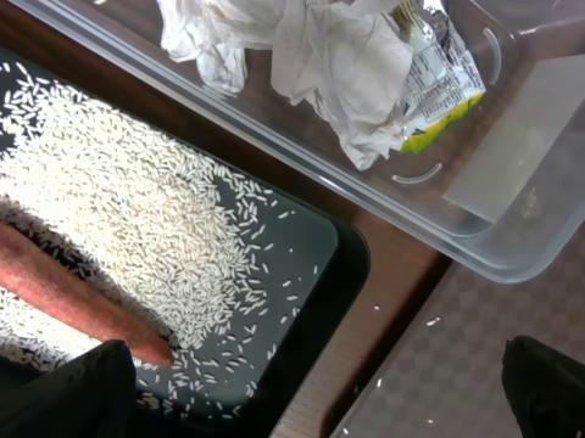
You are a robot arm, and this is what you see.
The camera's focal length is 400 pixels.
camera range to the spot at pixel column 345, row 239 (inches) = 9
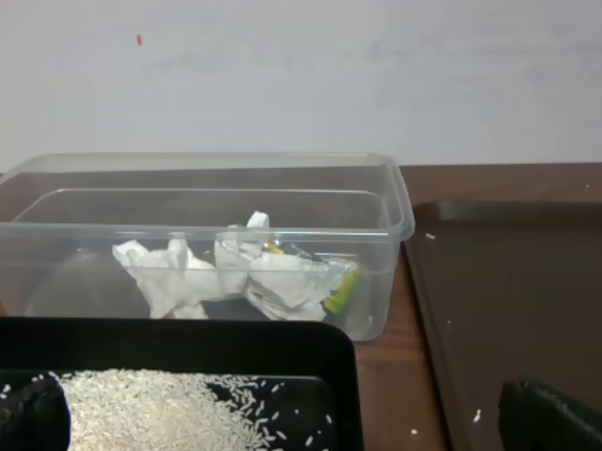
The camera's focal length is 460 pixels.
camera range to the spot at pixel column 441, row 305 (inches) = 15
